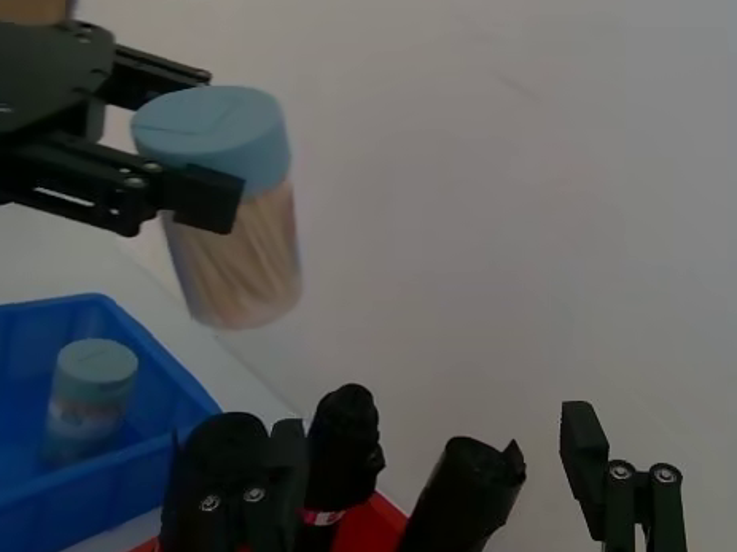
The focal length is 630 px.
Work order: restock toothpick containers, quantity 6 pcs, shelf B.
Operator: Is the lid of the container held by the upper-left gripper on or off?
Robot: The lid is on.
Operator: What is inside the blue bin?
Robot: A small container with a pale blue-green lid is in the blue bin.
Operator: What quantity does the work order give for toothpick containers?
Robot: 6 pcs
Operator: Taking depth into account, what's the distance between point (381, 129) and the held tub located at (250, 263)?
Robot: Estimated: 309 millimetres.
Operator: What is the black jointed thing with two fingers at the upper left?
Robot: A robot gripper
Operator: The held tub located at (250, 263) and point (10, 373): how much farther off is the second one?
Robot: Roughly 276 millimetres farther from the camera.
